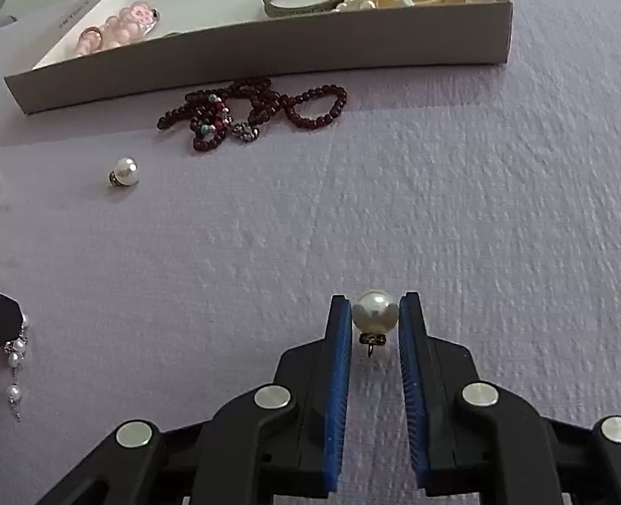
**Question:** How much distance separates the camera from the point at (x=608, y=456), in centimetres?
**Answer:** 5.3 centimetres

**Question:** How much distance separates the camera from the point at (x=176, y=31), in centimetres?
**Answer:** 28.2 centimetres

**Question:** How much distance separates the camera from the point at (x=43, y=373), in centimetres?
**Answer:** 14.9 centimetres

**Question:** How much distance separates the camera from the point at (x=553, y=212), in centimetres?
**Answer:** 14.1 centimetres

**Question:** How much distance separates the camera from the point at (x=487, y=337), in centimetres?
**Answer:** 12.3 centimetres

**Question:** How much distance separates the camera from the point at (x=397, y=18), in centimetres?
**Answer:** 17.9 centimetres

